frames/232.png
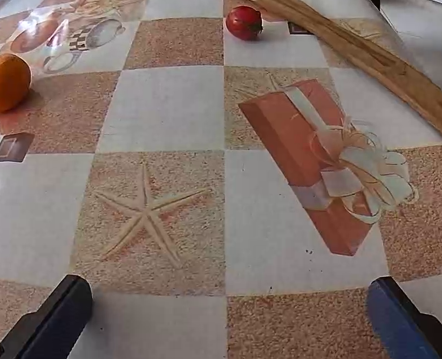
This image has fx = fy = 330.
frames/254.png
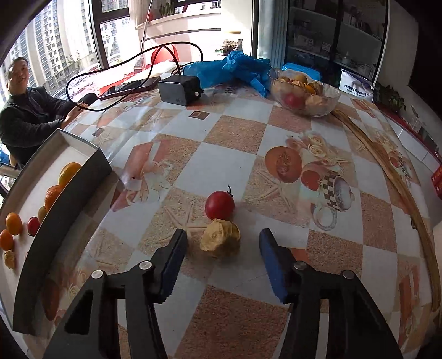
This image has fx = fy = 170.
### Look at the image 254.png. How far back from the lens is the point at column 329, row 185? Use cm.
Roughly 14.9 centimeters from the viewpoint.

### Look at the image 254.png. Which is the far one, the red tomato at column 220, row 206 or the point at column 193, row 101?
My answer is the point at column 193, row 101.

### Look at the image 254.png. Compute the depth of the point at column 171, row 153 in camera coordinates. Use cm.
It's 17.5 centimeters away.

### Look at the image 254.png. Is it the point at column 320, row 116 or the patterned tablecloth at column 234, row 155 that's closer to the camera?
The patterned tablecloth at column 234, row 155 is closest.

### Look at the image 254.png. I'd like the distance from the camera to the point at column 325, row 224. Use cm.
The depth is 12.6 centimeters.

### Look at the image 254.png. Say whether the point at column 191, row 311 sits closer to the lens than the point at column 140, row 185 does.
yes

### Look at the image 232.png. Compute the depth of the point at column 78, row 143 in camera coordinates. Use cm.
I'd estimate 15.3 centimeters.

